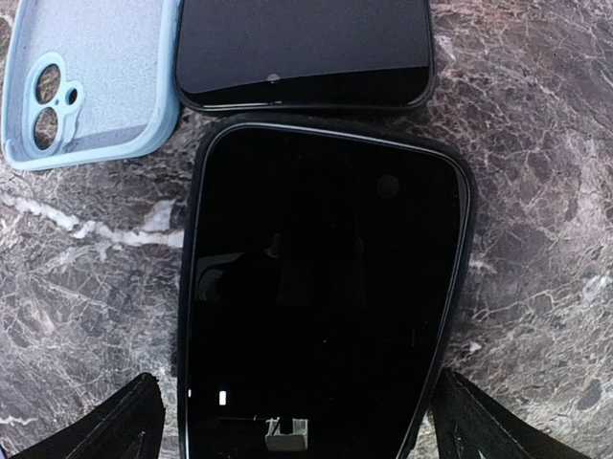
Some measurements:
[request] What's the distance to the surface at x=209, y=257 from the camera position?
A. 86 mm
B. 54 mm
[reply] A
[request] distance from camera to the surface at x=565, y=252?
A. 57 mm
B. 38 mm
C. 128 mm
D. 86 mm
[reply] D
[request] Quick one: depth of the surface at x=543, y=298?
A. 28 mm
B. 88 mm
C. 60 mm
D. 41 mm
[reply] B
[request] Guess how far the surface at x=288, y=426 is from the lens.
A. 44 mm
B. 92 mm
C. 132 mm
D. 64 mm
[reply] B
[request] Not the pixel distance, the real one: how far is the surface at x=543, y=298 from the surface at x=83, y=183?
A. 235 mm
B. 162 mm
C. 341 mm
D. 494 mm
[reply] B
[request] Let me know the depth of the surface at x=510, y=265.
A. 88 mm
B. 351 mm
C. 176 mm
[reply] A
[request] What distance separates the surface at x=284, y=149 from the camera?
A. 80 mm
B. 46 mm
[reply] A
